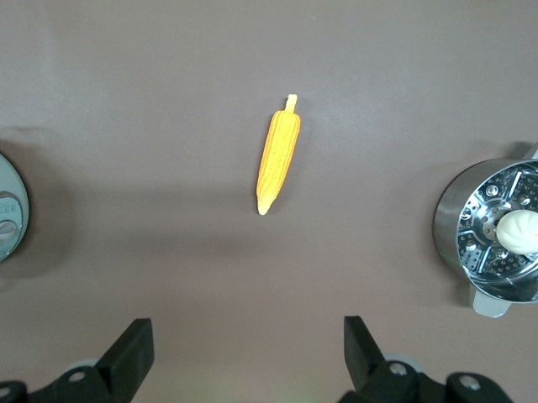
With depth held fixed, what translation aligns the gripper with the corn seen at x=284, y=128?

right: 0.04 meters / up: 0.14 meters

Camera distance of the corn seen at x=284, y=128?

0.53 meters

